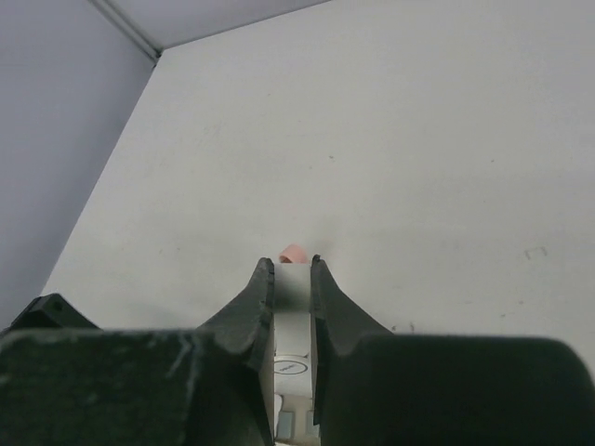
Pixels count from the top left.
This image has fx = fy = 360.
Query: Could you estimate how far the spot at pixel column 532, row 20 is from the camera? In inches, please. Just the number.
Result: 14.8
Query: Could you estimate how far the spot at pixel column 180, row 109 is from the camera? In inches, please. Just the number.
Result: 25.2
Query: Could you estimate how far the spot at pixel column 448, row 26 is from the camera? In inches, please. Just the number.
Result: 16.8
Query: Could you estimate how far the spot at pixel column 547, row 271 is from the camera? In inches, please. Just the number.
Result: 10.9
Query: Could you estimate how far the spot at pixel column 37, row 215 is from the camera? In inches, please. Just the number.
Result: 26.4
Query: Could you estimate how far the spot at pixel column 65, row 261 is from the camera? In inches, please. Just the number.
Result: 24.1
